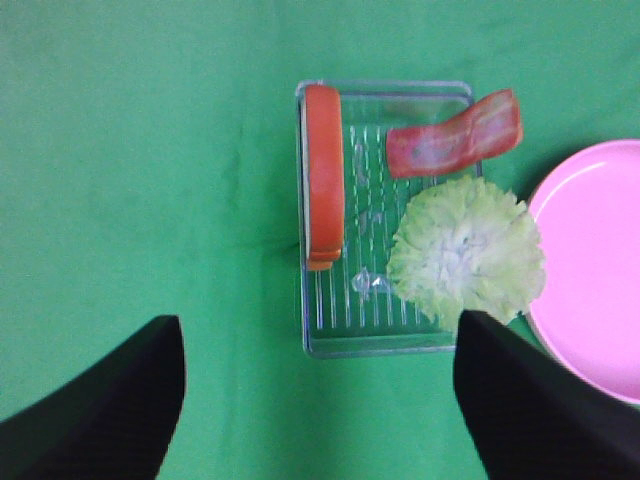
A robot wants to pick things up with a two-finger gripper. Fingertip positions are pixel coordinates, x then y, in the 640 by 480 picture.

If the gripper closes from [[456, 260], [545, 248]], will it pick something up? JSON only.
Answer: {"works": true}

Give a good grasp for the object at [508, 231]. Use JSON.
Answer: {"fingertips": [[456, 309], [552, 271]]}

